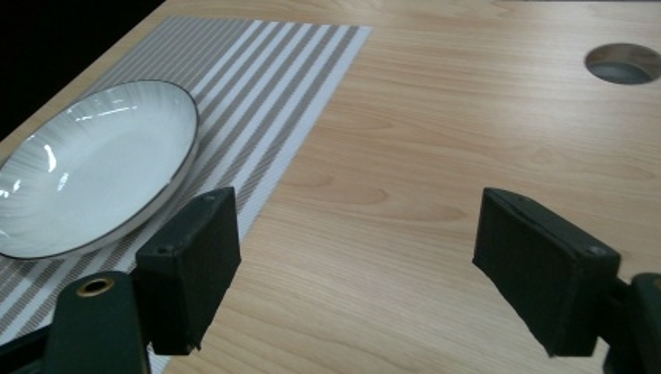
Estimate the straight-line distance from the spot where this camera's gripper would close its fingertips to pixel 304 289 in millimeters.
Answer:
105

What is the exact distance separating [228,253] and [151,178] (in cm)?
22.7

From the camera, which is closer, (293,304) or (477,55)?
(293,304)

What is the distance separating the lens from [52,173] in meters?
0.299

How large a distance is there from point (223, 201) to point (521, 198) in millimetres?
77

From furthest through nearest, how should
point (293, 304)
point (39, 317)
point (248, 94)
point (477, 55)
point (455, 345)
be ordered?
point (248, 94)
point (477, 55)
point (39, 317)
point (293, 304)
point (455, 345)

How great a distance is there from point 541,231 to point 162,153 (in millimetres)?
295

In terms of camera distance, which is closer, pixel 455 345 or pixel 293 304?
pixel 455 345

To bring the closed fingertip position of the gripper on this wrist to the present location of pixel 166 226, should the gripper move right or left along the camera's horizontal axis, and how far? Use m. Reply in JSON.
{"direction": "left", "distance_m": 0.045}

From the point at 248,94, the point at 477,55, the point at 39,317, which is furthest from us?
the point at 248,94

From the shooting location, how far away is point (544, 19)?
0.297 m

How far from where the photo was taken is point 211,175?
0.268 meters

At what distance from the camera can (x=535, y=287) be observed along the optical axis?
76mm

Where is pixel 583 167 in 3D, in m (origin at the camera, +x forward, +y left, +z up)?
(0.210, -0.159, 0.013)

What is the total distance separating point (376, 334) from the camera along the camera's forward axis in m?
0.178

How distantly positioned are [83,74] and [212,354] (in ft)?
1.296

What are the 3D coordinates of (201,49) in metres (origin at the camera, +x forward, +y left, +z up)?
(0.383, 0.145, 0.158)

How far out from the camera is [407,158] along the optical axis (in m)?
0.241

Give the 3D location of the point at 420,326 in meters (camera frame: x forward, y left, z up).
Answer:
(0.177, -0.048, -0.073)

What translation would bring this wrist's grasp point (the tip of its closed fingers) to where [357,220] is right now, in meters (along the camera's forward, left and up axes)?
(0.107, -0.009, -0.013)

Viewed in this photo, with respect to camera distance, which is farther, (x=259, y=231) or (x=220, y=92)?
(x=220, y=92)

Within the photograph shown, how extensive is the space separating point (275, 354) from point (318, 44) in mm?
286

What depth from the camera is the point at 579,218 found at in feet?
0.631

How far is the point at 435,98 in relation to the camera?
26.8cm

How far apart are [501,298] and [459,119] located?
0.132 m

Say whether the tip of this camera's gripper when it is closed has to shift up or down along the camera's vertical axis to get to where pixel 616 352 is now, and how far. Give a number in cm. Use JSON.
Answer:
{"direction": "down", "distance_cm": 2.3}

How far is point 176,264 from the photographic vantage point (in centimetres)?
6.4
